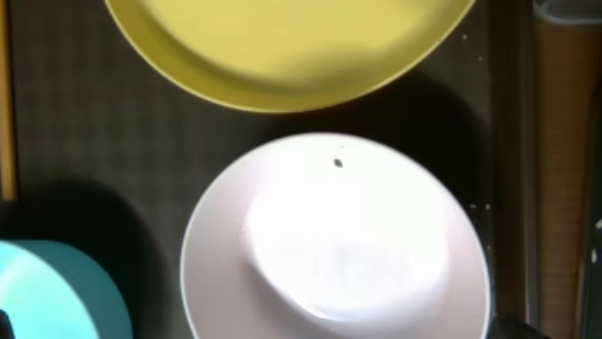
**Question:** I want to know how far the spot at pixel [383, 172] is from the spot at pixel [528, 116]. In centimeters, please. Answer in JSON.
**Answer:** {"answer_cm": 6.3}

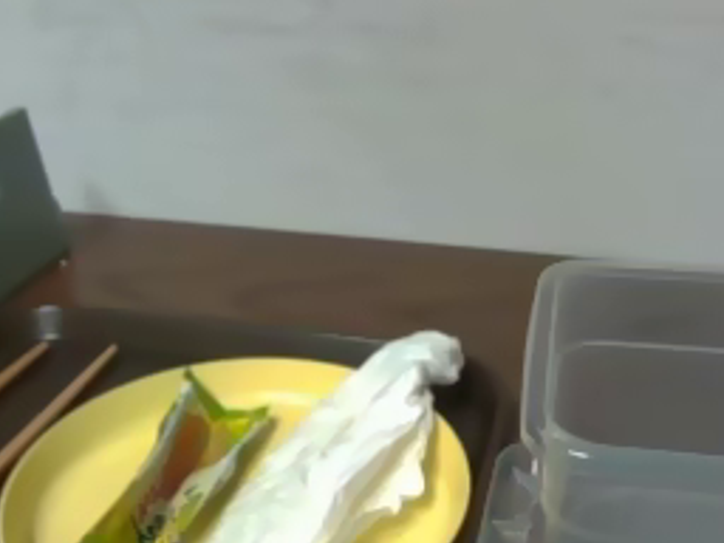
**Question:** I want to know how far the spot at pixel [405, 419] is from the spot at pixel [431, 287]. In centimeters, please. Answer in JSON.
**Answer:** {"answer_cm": 19.3}

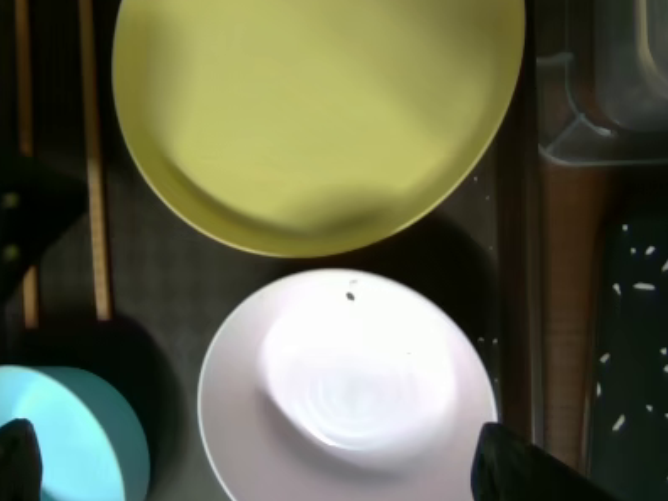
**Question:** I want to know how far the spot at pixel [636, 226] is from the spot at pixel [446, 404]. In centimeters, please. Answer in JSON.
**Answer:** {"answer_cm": 10.6}

